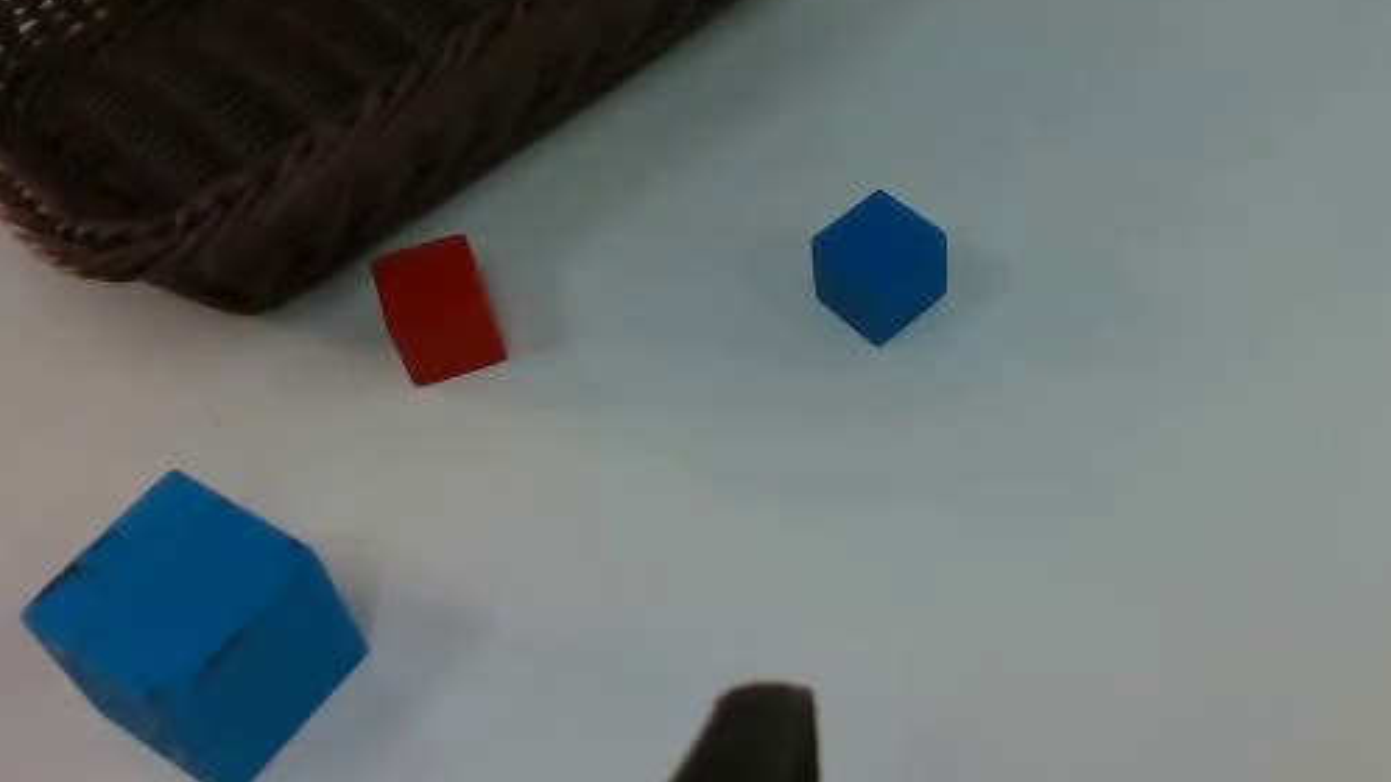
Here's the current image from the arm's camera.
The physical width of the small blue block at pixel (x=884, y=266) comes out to 4.1 cm.
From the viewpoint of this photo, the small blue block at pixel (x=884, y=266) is 48.9 cm away.
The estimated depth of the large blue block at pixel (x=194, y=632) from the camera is 39.6 cm.
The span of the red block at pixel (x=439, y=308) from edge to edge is 3.0 cm.
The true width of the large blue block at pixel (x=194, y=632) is 6.7 cm.
